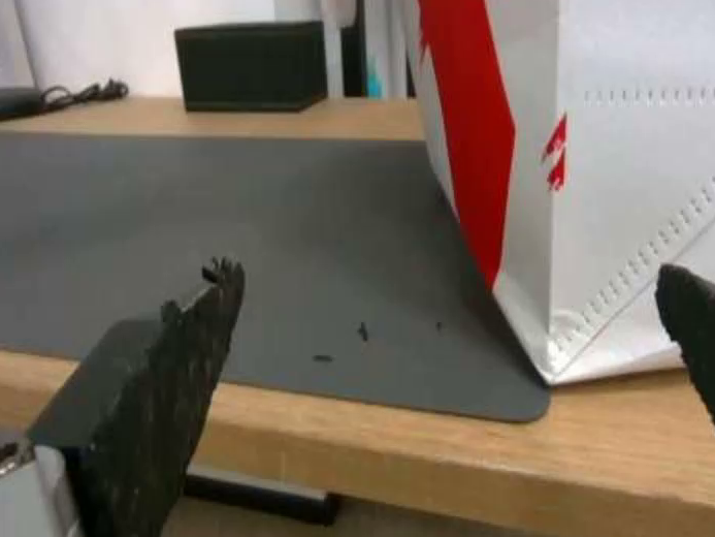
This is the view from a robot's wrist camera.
Distance from camera to the spot at (368, 207): does it exceed 30cm? Write 1 for yes and 0 for no.

1

Please compare the spot at (518, 518) and the spot at (184, 344) and say which is nearer to the camera.

the spot at (184, 344)

Compared to the spot at (321, 342), how much farther from the lens is the spot at (156, 204) (cm)?

roughly 21.9cm

Is the spot at (325, 80) located more distant from the camera compared to the spot at (60, 317)? Write 1 for yes and 0 for no.

1

